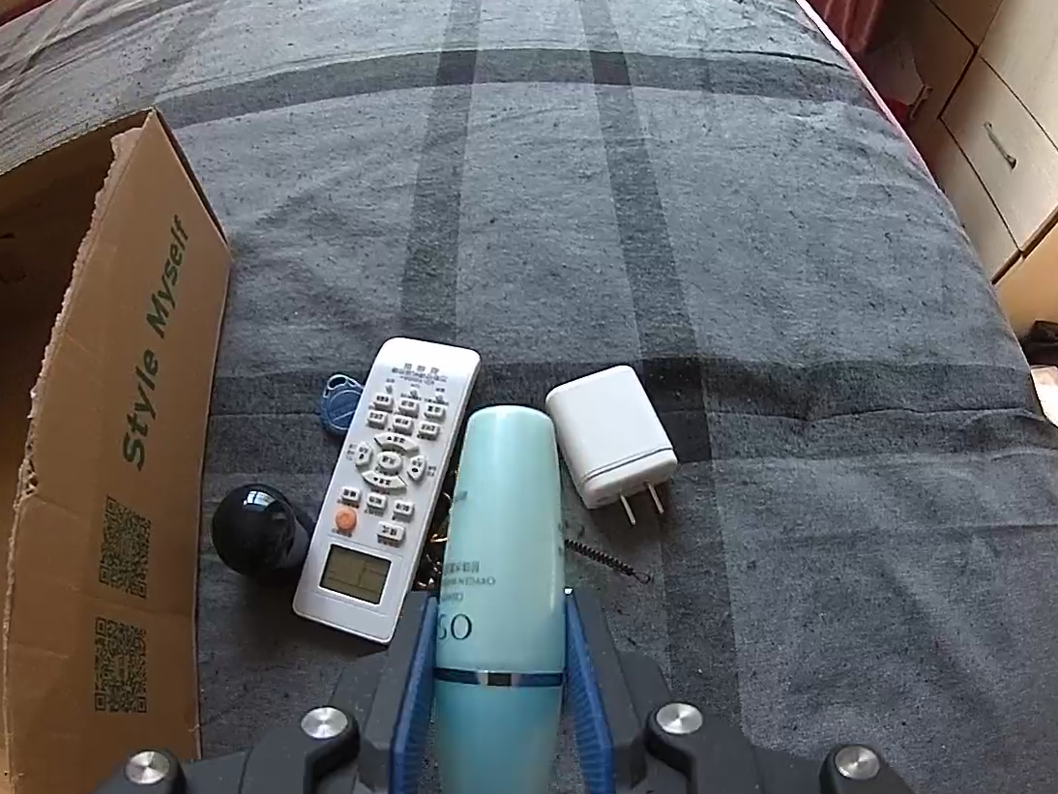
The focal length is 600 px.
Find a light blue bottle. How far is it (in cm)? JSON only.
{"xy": [503, 576], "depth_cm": 10.7}
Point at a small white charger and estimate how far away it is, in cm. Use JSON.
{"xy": [616, 450], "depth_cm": 24.1}
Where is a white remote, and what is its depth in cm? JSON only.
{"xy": [368, 537], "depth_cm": 24.0}
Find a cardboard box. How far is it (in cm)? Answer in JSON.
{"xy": [19, 655], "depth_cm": 12.3}
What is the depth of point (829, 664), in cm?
21.4
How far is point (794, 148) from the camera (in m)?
0.339
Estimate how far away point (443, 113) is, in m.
0.363
